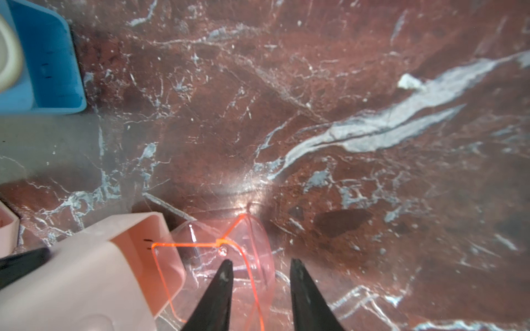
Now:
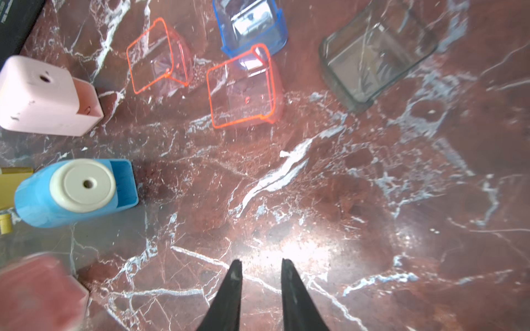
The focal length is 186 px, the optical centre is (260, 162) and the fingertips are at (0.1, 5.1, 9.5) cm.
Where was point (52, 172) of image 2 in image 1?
out of view
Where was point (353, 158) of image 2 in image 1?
out of view
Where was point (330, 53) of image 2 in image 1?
out of view
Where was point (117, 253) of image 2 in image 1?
[55, 178]
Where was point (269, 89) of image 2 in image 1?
out of view
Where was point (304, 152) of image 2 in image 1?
[459, 89]
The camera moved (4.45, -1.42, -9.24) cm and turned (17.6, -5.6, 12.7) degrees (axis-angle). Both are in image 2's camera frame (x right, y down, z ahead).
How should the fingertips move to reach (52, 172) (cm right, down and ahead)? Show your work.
Match in image 1: out of view, so can't triangulate
Estimated depth ≈ 16.7 cm
Right of the camera = (x − centre x) × depth ÷ focal length = (52 − 260) × 16.7 ÷ 186 = -18.7 cm
Down from the camera = (y − centre y) × depth ÷ focal length = (172 − 162) × 16.7 ÷ 186 = 0.9 cm
From the fingertips = (right, down, depth) − fingertips = (-18.7, 0.9, 16.7) − (0.1, 5.1, 9.5) = (-18.8, -4.2, 7.2) cm
Between the fingers? no
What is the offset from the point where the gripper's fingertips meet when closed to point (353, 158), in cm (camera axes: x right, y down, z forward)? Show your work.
Match in image 1: out of view, so can't triangulate
Estimated depth ≈ 15.5 cm
Right of the camera = (x − centre x) × depth ÷ focal length = (353 − 260) × 15.5 ÷ 186 = 7.8 cm
Down from the camera = (y − centre y) × depth ÷ focal length = (158 − 162) × 15.5 ÷ 186 = -0.3 cm
From the fingertips = (right, down, depth) − fingertips = (7.8, -0.3, 15.5) − (0.1, 5.1, 9.5) = (7.7, -5.4, 6.0) cm
Between the fingers? no
